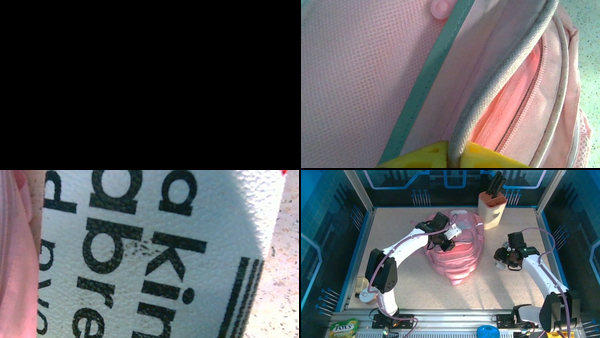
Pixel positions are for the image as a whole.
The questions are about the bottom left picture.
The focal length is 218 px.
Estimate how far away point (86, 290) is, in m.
0.057
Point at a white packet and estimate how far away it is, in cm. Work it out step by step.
Position in the image: (155, 248)
Edge pixels: (40, 270), (262, 270)
Size in the image = 262 - 40 = 222 px
True size ≈ 5.7 cm
Distance = focal length · true size / size in the image = 218 · 5.7 / 222 = 5.6 cm
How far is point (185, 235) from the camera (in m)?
0.051
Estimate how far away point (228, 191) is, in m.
0.049
